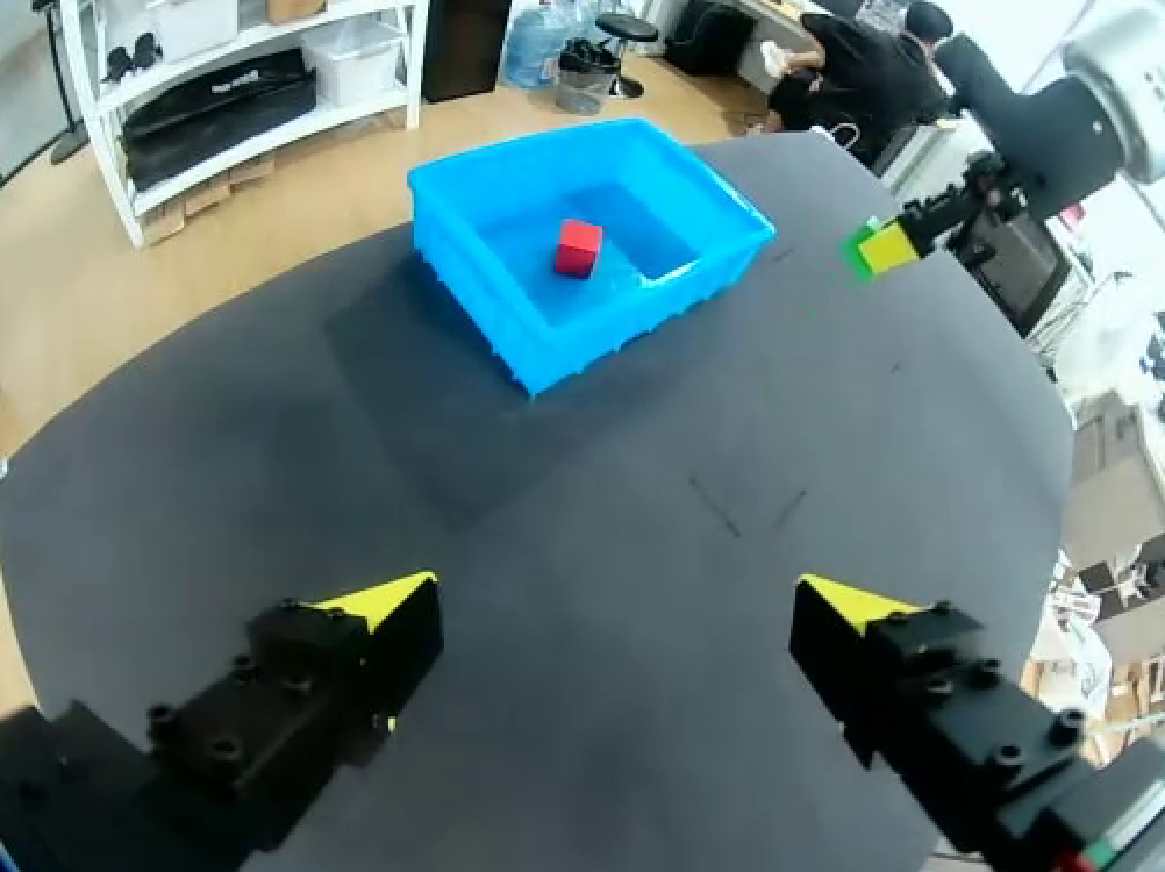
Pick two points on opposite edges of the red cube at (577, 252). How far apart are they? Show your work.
Real size ≈ 4.3 cm
Edge pixels: (572, 278), (584, 221)
Size in the image = √((584 - 572)² + (278 - 221)²) = 58 px
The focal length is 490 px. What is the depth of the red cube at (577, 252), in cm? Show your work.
Distance from the camera = focal length × real size / size in the image = 490 × 4.3 / 58 = 36.3 cm
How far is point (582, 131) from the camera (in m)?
0.35
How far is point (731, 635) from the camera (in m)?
0.26
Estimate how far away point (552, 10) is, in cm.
156.8
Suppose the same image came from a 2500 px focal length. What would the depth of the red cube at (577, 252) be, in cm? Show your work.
Distance from the camera = focal length × real size / size in the image = 2500 × 4.3 / 58 = 185.3 cm
